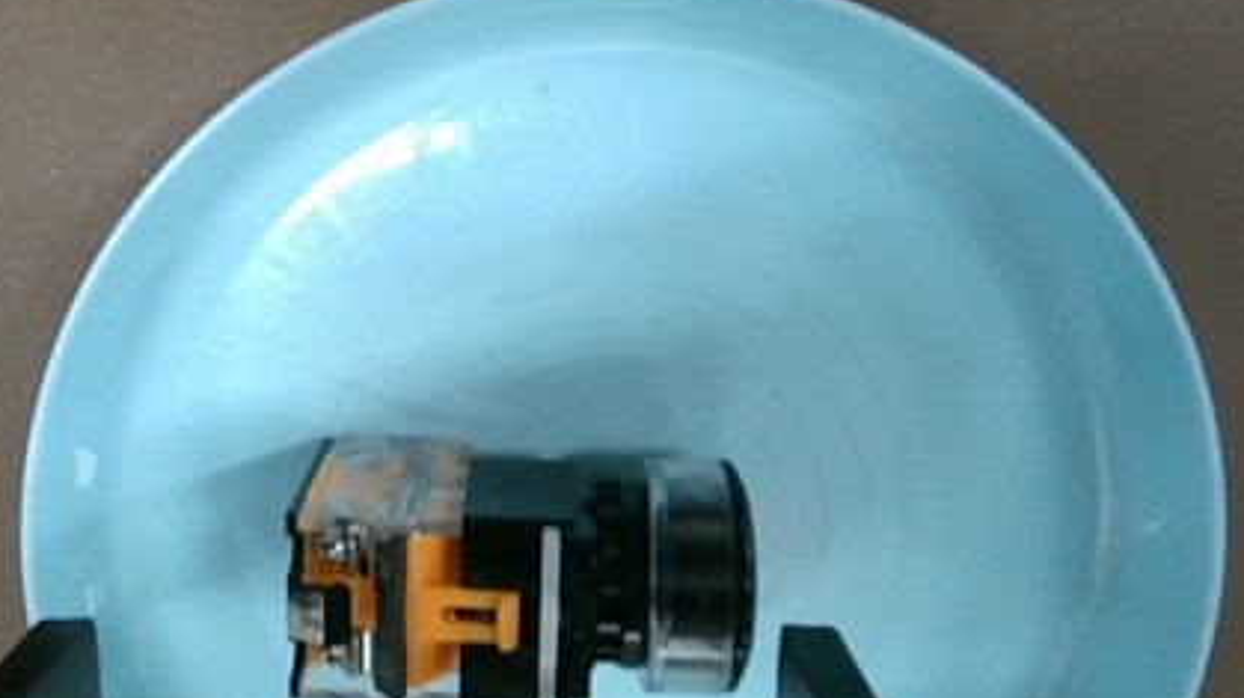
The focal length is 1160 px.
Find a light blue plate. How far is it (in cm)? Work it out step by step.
Pixel: (604, 203)
Opposite edges: (28, 458), (1218, 458)
Span in pixels = 1218 - 28 = 1190 px
Physical span: about 18.0 cm
Distance from the camera = focal length * physical span / span in pixels = 1160 * 18.0 / 1190 = 17.5 cm
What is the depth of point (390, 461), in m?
0.179
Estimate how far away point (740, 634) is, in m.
0.163
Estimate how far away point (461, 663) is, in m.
0.162
